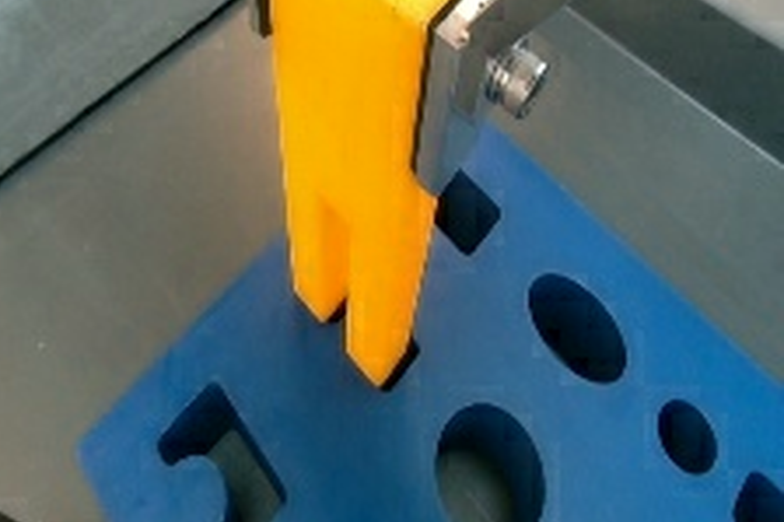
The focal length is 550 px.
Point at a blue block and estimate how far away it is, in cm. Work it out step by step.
Position in the image: (554, 362)
Edge pixels: (138, 383), (771, 383)
Size in pixels = 771 − 138 = 633 px
Actual size ≈ 26.4 cm
Depth = focal length × actual size / size in pixels = 550 × 26.4 / 633 = 22.9 cm
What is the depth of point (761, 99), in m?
0.329
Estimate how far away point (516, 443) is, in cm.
22.8
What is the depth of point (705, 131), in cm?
34.6
